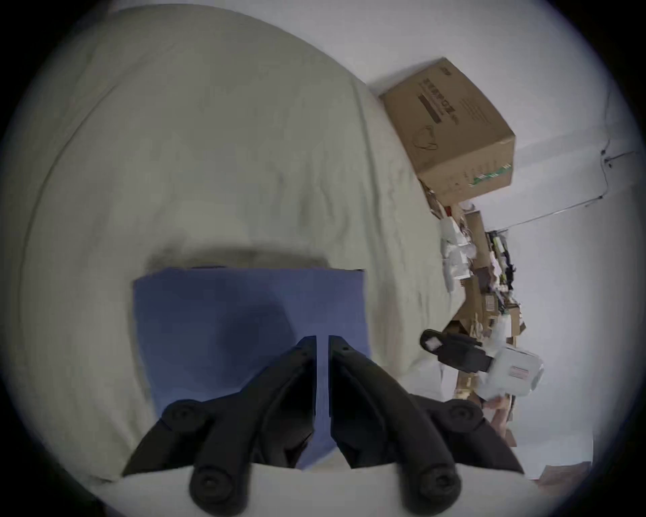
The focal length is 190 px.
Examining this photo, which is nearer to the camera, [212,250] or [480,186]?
[212,250]

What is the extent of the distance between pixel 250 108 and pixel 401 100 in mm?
958

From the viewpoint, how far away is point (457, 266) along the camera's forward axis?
0.671 m

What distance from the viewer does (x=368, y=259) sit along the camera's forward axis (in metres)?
0.288

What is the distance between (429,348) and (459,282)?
2.498ft

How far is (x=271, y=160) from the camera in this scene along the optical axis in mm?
206

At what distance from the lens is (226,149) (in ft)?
0.552

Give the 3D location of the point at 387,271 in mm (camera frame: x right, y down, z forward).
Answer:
(110, 21, 318)

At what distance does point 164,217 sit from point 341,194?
0.770 ft

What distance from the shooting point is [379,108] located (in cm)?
67.5

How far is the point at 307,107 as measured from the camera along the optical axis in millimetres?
285

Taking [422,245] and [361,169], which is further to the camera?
[422,245]

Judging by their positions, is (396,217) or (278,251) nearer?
(278,251)

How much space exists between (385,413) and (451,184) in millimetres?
1039

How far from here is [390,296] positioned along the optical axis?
1.015ft

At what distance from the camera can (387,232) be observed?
1.148 feet

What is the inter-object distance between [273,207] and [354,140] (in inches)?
11.67

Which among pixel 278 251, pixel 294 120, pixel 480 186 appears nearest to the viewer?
pixel 278 251

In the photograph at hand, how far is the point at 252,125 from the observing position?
0.197m

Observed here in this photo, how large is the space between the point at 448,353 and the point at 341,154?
0.373m

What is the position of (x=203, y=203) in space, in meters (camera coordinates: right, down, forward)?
(-0.107, -0.050, 0.146)

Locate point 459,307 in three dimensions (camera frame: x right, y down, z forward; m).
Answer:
(0.647, 0.227, 0.745)

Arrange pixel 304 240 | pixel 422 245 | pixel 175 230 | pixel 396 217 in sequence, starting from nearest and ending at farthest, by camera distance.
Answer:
pixel 175 230
pixel 304 240
pixel 396 217
pixel 422 245
